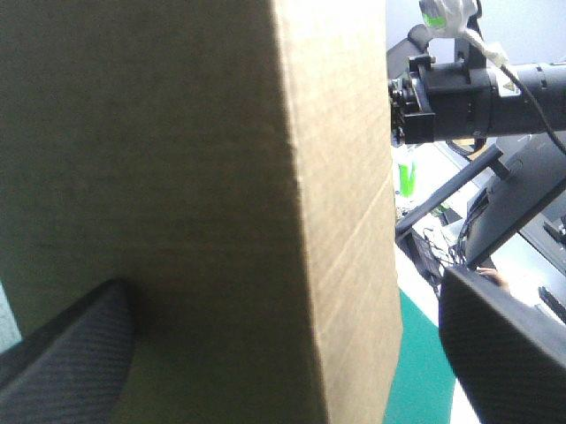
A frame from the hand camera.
What is the depth value of point (182, 23) in meters?
Its depth is about 0.091 metres.
From where this photo was taken, how far away is point (275, 302) in meters?
I'd say 0.104 metres.
How far back from the lens is point (211, 294) in meters?
About 0.110 metres.
I want to know how far point (132, 222) is from point (182, 23). Use meters.
Just about 0.050 metres.
Can you measure point (275, 302) to point (211, 294) in meters?
About 0.017 metres, straight-line.
Is point (132, 222) less than 0.2 metres out from the lens?
yes
what depth is point (251, 276) at
Use meters.
Close to 0.104 metres.
How far into the scene is point (311, 314), counting from the camera in meters?
Looks like 0.103 metres.
